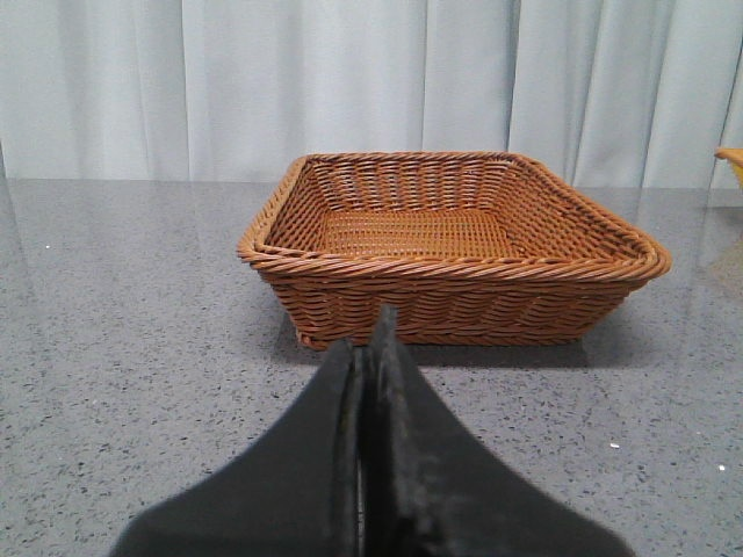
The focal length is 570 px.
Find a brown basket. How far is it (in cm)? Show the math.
Location: (453, 262)
Endpoints: (238, 254), (658, 243)
Apparent span = √((658 - 238)² + (254 - 243)²) = 420 px
Actual span ≈ 23.8 cm
Depth = focal length × actual span / apparent span = 570 × 23.8 / 420 = 32.3 cm
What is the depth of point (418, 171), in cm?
60.1
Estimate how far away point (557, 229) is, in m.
0.437
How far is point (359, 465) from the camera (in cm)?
9.3
